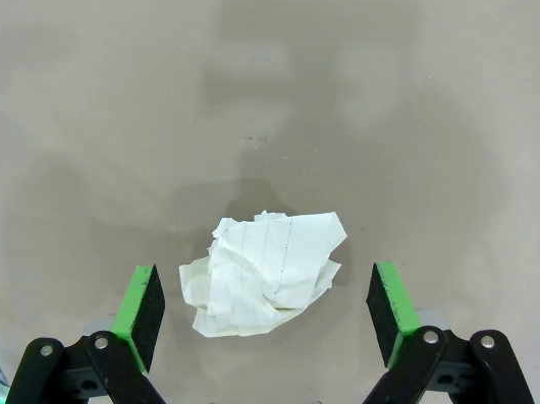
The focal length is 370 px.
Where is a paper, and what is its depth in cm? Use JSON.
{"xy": [265, 269], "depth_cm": 12.5}
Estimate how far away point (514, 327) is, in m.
0.16
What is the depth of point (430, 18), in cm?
13.1
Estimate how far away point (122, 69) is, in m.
0.14
